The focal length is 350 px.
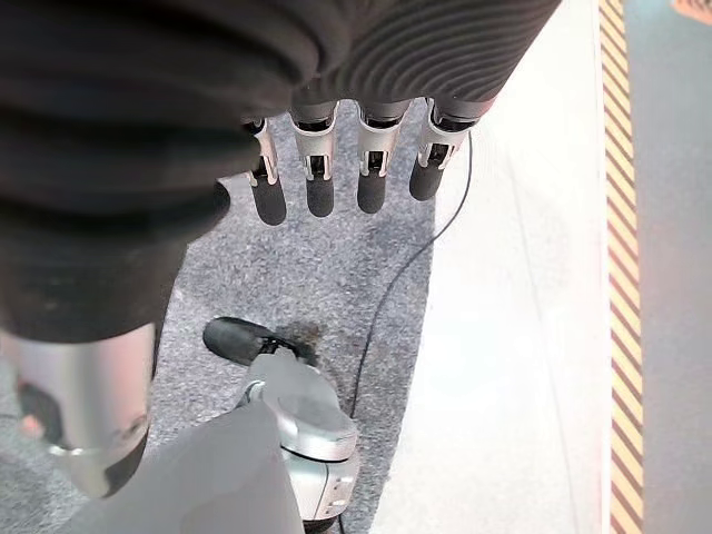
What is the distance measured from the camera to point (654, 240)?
84.3 centimetres

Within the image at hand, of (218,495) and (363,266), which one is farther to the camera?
(363,266)

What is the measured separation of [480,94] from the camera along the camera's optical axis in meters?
0.10

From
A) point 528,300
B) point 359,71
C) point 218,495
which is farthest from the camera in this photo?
point 528,300

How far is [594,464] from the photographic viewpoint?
71.2 cm

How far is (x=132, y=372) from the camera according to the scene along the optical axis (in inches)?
2.72

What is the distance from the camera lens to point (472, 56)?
3.20 inches

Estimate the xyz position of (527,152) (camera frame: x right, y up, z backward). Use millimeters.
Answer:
(442, 305, -833)

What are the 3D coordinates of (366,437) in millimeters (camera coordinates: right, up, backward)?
(48, -280, -633)

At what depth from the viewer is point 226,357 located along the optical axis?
0.60 m

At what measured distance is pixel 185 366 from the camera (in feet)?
1.94

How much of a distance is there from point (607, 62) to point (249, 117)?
128.5cm

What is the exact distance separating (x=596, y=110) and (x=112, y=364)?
1188 millimetres

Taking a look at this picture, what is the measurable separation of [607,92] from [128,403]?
1251 mm

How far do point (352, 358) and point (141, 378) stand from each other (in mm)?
590

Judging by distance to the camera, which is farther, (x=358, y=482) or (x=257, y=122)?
(x=358, y=482)

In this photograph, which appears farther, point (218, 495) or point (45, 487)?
point (45, 487)

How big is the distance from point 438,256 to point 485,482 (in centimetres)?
44.3

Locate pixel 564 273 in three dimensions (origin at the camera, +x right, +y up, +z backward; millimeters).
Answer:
(497, 20, -782)

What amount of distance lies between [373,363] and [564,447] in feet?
1.41

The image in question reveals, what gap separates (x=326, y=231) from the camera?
684 mm

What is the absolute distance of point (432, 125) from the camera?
0.425 feet

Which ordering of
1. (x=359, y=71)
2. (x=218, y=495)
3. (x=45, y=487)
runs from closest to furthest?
(x=359, y=71), (x=218, y=495), (x=45, y=487)
